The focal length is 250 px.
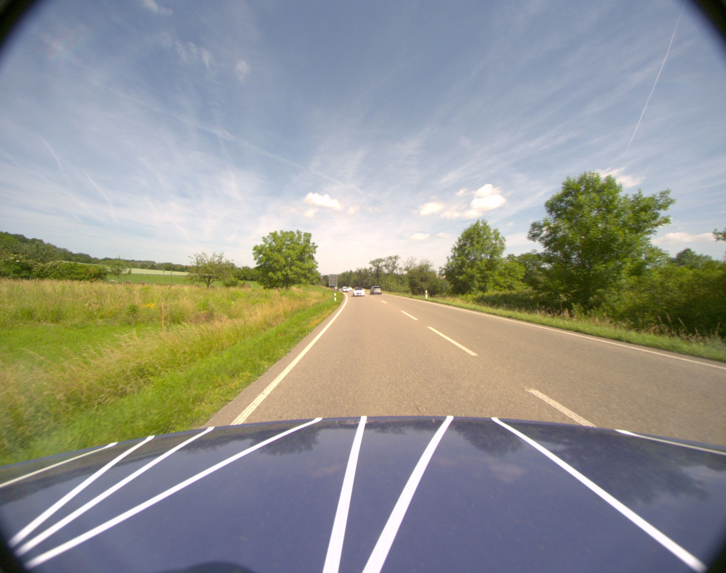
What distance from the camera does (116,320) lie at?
38.4 feet

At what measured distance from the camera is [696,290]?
9557 millimetres

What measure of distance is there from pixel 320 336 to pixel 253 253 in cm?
3152

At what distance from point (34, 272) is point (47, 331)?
37299 millimetres

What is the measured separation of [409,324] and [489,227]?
31.5 meters

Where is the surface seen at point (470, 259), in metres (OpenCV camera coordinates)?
(15.99, -4.48, 38.53)

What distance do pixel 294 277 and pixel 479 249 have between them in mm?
24861

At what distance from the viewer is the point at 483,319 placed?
12.0 m

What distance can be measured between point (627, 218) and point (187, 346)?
24028mm

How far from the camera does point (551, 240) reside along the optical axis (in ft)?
67.4

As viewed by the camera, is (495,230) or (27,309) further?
(495,230)

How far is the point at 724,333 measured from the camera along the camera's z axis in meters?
7.88

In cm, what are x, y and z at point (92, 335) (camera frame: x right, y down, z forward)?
(-1082, 181, 1015)

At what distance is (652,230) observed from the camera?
17508 millimetres

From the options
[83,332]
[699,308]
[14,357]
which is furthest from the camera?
[83,332]

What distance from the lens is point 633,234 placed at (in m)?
16.7

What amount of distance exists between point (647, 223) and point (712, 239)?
11.0m

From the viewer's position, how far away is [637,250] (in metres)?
15.6

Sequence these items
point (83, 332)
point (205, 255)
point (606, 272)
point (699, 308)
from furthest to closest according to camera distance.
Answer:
point (205, 255) → point (606, 272) → point (83, 332) → point (699, 308)

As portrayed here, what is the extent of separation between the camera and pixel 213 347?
683 centimetres

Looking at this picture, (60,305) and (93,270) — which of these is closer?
(60,305)

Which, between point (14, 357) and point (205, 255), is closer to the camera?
point (14, 357)

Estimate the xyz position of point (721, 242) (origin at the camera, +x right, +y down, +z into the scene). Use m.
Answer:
(11.37, -1.49, 8.13)
